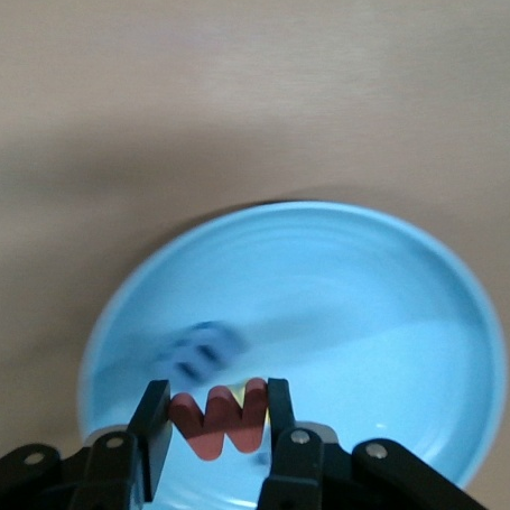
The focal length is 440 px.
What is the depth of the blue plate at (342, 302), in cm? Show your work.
True span ≈ 18.4 cm
Opposite edges: (108, 305), (505, 358)
Span in pixels = √((505 - 108)² + (358 - 305)²) = 401 px
Depth = focal length × true span / span in pixels = 440 × 18.4 / 401 = 20.2 cm
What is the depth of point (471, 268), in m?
0.218
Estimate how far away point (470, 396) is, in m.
0.216
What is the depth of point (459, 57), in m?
0.193
